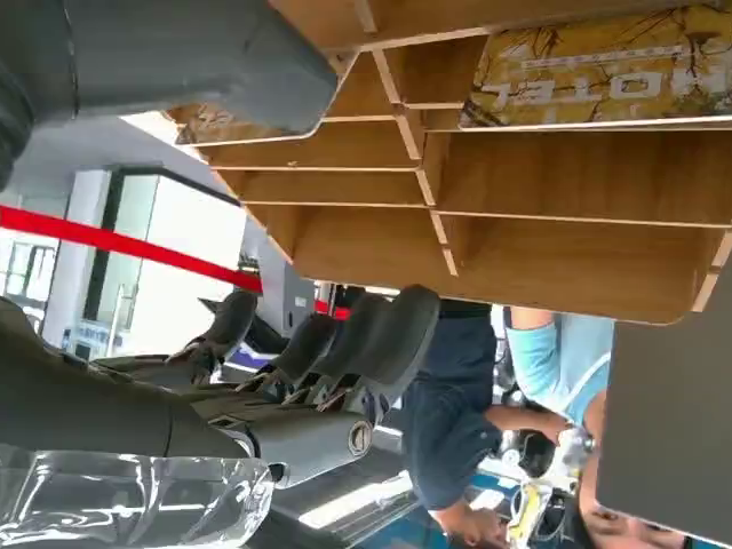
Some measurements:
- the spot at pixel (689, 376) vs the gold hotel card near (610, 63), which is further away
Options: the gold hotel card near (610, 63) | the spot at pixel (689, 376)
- the spot at pixel (689, 376)
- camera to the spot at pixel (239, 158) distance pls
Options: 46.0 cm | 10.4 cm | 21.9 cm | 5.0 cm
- 21.9 cm
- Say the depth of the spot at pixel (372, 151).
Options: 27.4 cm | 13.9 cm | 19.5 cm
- 19.5 cm
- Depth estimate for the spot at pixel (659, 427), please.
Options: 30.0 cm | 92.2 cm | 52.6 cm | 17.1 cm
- 30.0 cm
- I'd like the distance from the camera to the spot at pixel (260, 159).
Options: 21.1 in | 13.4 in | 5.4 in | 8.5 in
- 8.5 in
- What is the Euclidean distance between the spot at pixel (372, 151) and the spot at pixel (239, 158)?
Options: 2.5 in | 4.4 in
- 2.5 in
